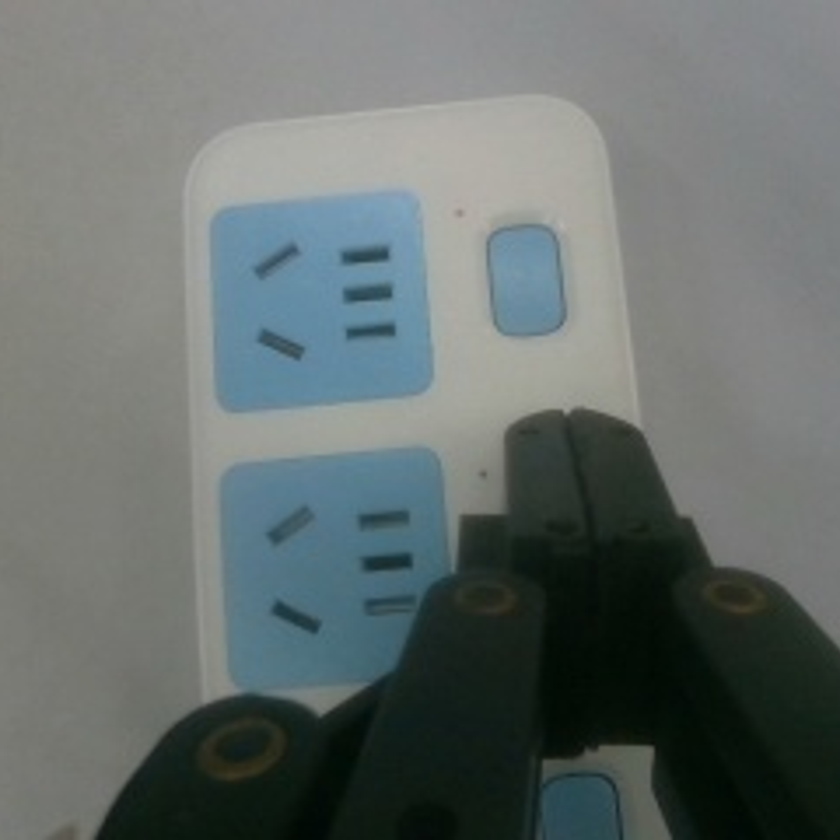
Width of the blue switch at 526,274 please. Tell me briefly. roughly 1.1 centimetres
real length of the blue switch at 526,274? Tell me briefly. Maybe 1.8 centimetres.
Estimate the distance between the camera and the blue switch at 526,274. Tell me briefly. Close to 12.0 centimetres.
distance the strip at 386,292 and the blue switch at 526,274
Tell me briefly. approx 2.2 centimetres
